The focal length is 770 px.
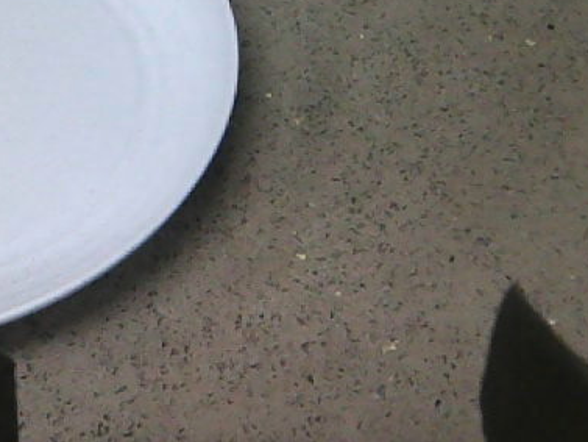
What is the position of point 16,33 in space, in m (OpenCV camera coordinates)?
(-0.115, -0.078, 0.308)

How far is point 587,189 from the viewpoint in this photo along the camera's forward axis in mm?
304

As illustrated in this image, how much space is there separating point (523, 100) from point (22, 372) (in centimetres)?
22.0

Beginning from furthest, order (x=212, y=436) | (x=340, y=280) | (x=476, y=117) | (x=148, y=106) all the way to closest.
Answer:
(x=476, y=117) → (x=148, y=106) → (x=340, y=280) → (x=212, y=436)

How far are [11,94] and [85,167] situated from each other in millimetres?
47

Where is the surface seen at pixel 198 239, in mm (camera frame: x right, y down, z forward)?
(-34, 7, 275)

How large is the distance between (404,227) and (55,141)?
0.135m

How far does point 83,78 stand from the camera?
301mm

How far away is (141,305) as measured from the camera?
26.0 cm

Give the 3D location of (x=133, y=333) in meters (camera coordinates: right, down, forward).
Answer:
(-0.053, 0.037, 0.255)

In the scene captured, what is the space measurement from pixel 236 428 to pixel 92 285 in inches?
2.71

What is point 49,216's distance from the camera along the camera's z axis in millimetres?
269

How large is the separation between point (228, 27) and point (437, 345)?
0.137 metres

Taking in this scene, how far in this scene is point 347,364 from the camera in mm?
258

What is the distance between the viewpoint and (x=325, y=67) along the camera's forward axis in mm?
320

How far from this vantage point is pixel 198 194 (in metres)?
0.284

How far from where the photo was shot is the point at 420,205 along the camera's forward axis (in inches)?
11.49

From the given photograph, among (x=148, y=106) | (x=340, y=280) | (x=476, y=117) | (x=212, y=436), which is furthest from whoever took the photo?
(x=476, y=117)

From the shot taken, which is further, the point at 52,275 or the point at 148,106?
the point at 148,106

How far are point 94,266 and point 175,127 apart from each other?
0.072 meters

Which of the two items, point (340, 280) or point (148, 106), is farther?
point (148, 106)

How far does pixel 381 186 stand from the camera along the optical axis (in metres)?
0.294

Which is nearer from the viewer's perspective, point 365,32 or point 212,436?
point 212,436
